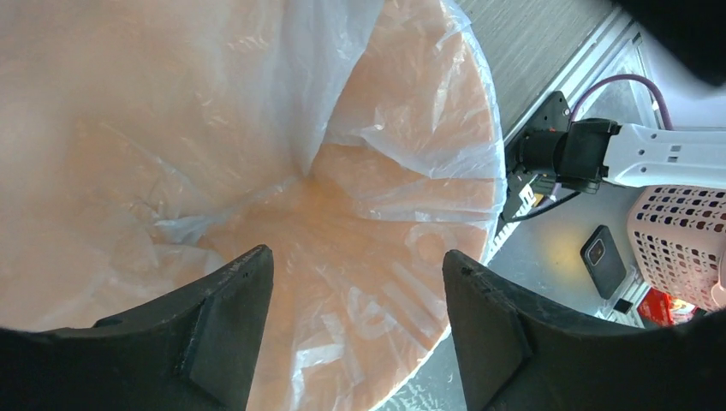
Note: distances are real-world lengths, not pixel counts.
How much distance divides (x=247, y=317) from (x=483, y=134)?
0.458ft

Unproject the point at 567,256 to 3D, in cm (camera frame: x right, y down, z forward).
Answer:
(36.4, 8.7, 65.5)

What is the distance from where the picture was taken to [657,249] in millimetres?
684

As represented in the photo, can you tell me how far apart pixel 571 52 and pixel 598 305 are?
1.627 feet

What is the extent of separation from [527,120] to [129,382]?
1.910 feet

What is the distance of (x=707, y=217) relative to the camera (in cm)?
60.6

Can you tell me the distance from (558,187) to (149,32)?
0.574 m

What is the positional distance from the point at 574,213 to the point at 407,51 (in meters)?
0.579

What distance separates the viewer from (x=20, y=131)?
0.229 m

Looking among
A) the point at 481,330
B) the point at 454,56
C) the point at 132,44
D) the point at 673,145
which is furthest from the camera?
the point at 673,145

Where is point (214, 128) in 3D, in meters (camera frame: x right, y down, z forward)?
(-0.123, -0.066, 0.306)

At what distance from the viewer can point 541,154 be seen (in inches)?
19.85

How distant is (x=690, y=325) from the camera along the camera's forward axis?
0.041 metres

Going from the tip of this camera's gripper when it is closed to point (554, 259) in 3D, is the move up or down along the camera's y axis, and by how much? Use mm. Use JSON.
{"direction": "down", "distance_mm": 71}

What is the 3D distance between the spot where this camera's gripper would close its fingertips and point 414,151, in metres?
0.087

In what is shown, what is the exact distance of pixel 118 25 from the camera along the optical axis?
243 mm

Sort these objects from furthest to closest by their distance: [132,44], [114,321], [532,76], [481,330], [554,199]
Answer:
[554,199] → [532,76] → [132,44] → [481,330] → [114,321]

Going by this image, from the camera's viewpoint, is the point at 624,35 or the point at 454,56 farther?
the point at 624,35

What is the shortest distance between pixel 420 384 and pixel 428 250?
0.412 m

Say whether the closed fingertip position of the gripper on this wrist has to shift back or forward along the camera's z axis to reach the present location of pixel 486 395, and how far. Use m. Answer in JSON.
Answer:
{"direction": "back", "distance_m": 0.053}

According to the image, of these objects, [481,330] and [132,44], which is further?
[132,44]

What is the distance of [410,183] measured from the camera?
0.755ft

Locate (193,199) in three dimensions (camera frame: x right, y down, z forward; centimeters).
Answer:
(-14.9, -0.7, 32.3)

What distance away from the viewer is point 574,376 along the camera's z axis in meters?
0.058

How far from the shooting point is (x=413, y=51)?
0.598ft

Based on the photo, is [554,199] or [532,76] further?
[554,199]

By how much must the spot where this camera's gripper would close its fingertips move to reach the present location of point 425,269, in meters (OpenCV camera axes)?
(0.039, 0.019, 0.071)
